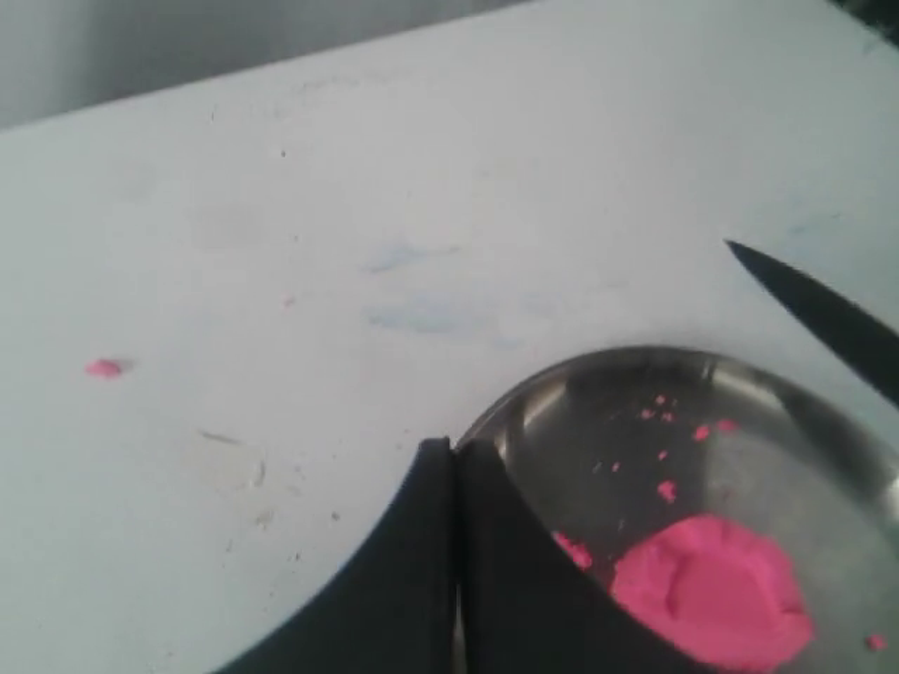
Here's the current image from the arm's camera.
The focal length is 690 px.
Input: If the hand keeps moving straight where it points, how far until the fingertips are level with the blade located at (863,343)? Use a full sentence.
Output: Ignoring sideways offset, the blade located at (863,343) is ahead of the fingertips along the gripper's pointing direction by 24.9 centimetres.
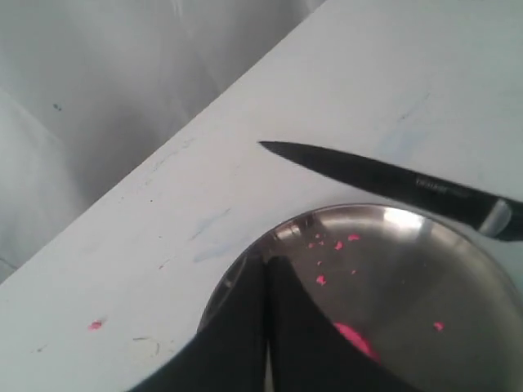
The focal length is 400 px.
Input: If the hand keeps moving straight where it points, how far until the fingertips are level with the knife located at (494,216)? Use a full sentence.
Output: Ignoring sideways offset, the knife located at (494,216) is ahead of the fingertips along the gripper's pointing direction by 21.4 centimetres.
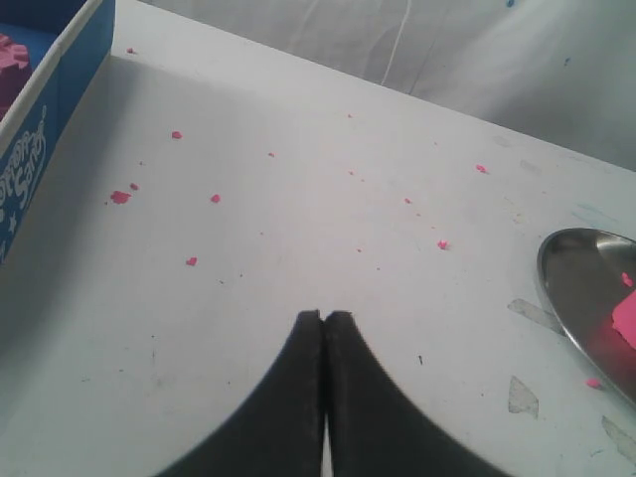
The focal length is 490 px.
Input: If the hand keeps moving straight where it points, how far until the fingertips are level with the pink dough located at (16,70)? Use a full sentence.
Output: Ignoring sideways offset, the pink dough located at (16,70) is ahead of the fingertips along the gripper's pointing direction by 30.5 centimetres.
